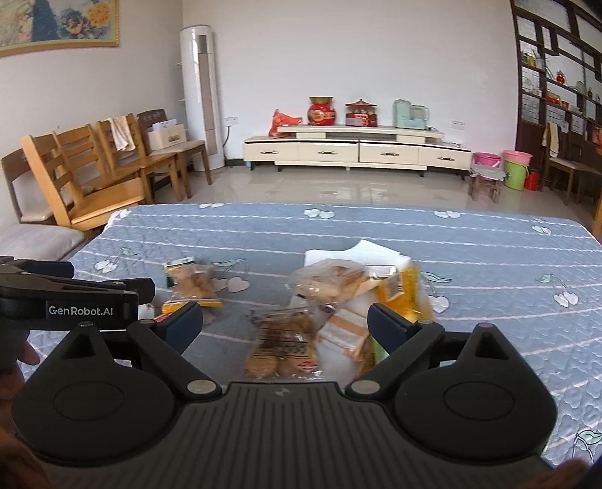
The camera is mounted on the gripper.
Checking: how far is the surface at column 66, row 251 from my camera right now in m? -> 0.69
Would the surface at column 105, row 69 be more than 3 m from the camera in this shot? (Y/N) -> N
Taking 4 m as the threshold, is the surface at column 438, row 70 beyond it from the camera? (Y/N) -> N
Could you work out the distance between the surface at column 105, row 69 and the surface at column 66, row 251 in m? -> 1.82
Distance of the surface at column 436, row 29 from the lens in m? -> 1.87
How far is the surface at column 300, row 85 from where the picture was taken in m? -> 2.51
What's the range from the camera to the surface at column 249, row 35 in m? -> 2.31
